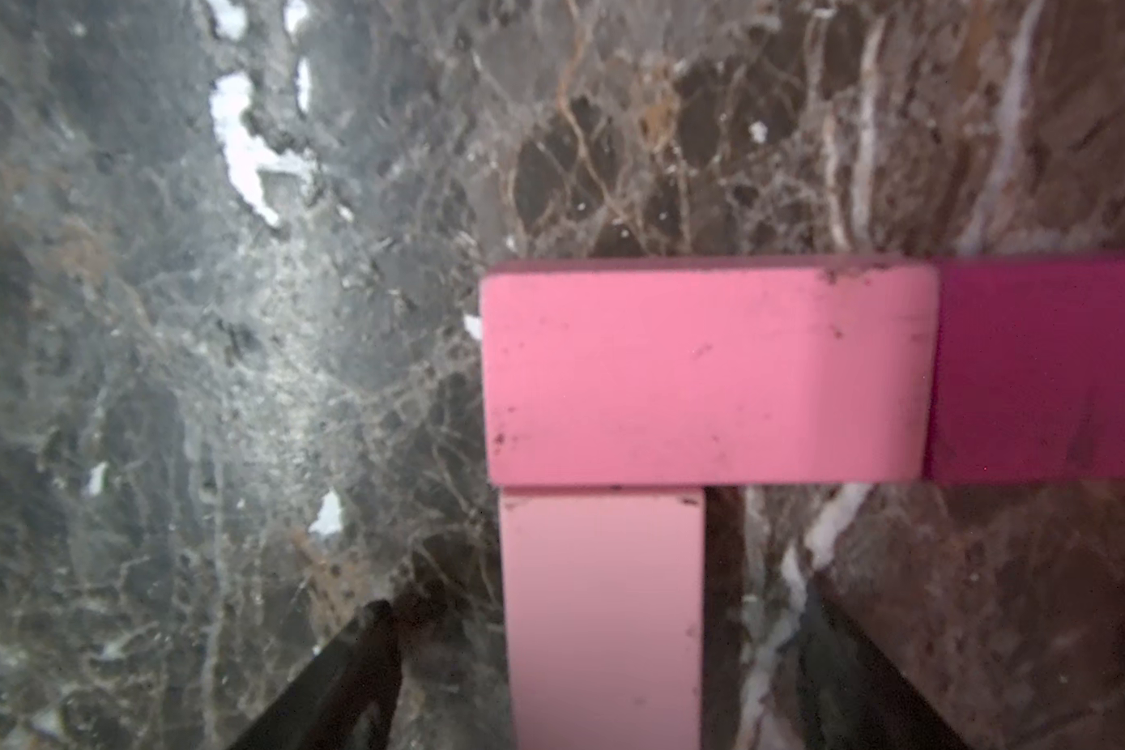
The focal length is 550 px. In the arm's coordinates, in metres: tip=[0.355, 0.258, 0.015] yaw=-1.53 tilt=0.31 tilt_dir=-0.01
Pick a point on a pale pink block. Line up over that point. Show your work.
Pale pink block: pixel (606, 663)
Going straight down, the gripper lands at: (596, 625)
Gap right in the picture ≈ 0.001 m
Gap up in the picture ≈ 0.003 m
Picture right, in the arm's axes = (cos(yaw), sin(yaw)) = (cos(-1.53), sin(-1.53)) = (0.041, -0.999)
Picture up, in the arm's axes = (-sin(yaw), cos(yaw)) = (0.999, 0.041)
Move = gap right × picture right + gap up × picture up = 0.001 × (0.041, -0.999) + 0.003 × (0.999, 0.041) = (0.003, -0.001) m
Target = tip + move = (0.355, 0.258) + (0.003, -0.001) = (0.358, 0.257) m
Distance to move = √(0.003² + (-0.001)²) = 0.003 m
Already lined up (within 0.02 m)? 0.003 < 0.02, so yes
